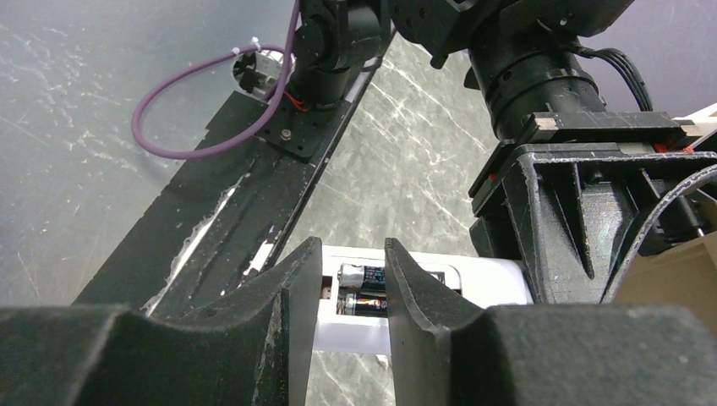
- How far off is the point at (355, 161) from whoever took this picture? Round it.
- Approximately 44 cm.
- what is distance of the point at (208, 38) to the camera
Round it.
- About 45 cm from the camera.
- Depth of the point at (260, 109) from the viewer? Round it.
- Roughly 42 cm from the viewpoint.
